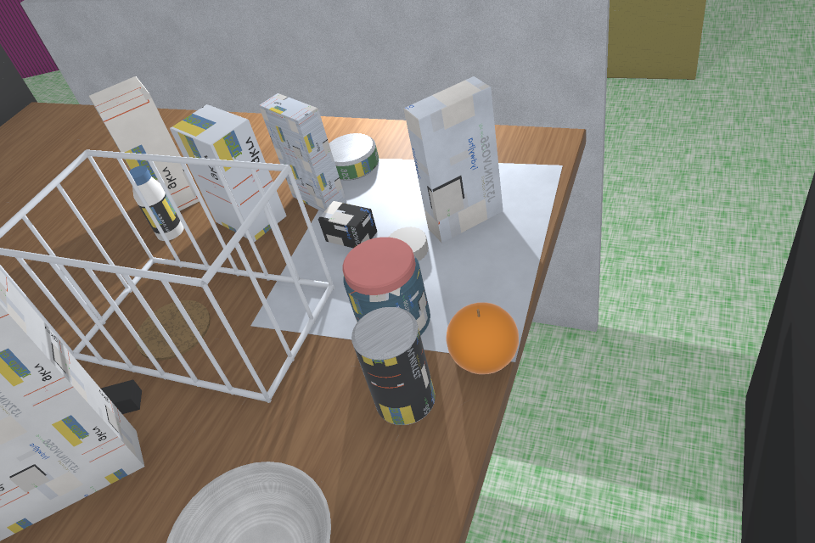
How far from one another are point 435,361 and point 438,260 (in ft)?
0.55

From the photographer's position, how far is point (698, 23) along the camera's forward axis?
6.746 ft

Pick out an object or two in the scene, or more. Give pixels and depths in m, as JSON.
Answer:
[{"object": "can", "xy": [394, 365], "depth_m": 0.634}, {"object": "box", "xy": [347, 224], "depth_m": 0.897}]

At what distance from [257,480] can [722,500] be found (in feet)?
3.07

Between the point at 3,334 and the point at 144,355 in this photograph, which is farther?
the point at 144,355

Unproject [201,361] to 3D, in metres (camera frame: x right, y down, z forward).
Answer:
(-0.255, 0.112, 0.826)

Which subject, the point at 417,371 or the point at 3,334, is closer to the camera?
the point at 3,334

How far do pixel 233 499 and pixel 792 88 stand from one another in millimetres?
2107

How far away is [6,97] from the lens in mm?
1405

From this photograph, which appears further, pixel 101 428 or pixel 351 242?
pixel 351 242

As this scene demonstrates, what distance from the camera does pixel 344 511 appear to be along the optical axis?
2.141 feet

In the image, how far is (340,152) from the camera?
1040 mm

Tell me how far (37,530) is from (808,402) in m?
0.88

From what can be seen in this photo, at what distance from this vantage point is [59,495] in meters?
0.70

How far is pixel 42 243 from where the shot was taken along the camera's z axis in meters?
0.80

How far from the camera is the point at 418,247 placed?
87.7cm

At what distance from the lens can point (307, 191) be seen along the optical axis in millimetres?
987

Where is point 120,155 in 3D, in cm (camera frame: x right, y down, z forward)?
(-35.3, -14.3, 82.3)
